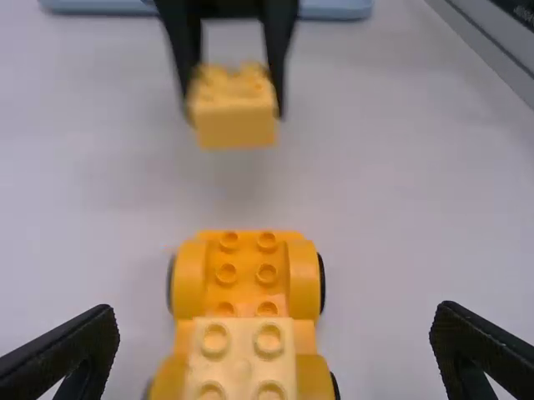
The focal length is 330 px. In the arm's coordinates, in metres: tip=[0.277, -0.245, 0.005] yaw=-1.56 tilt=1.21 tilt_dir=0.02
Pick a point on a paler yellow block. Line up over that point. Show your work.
Paler yellow block: at (242, 358)
Going straight down, the gripper lands at: (276, 332)
Gap right in the picture ≈ -0.010 m
Gap up in the picture ≈ -0.008 m
Picture right, in the arm's axes = (cos(yaw), sin(yaw)) = (cos(-1.56), sin(-1.56)) = (0.011, -1.000)
Picture up, in the arm's axes = (-sin(yaw), cos(yaw)) = (1.000, 0.011)
Move = gap right × picture right + gap up × picture up = -0.010 × (0.011, -1.000) + (-0.008) × (1.000, 0.011) = (-0.008, 0.010) m
Goal = tip + move = (0.277, -0.245) + (-0.008, 0.010) = (0.269, -0.235) m
Distance to move = √((-0.008)² + 0.010²) = 0.013 m
Lined up already (within 0.02 m)? 0.013 < 0.02, so yes
